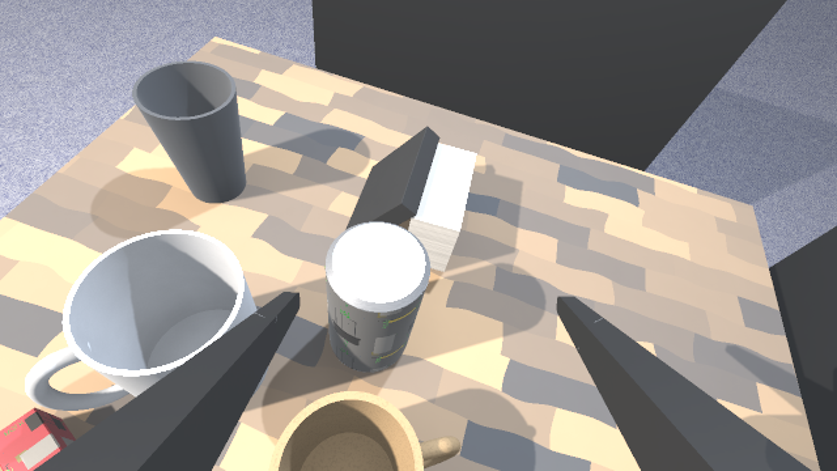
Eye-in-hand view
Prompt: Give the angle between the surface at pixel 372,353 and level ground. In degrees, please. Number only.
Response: 90

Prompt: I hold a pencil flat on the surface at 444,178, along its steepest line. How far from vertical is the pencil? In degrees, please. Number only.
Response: 90

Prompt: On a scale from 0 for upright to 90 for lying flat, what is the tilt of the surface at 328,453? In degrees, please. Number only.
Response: 90

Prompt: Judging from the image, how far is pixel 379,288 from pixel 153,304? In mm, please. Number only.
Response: 176

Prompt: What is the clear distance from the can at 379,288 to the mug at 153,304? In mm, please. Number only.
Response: 47

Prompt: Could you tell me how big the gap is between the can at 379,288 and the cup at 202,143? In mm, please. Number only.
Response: 152

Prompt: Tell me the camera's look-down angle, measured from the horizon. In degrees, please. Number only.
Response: 54

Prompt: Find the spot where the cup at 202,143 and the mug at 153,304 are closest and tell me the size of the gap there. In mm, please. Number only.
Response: 103

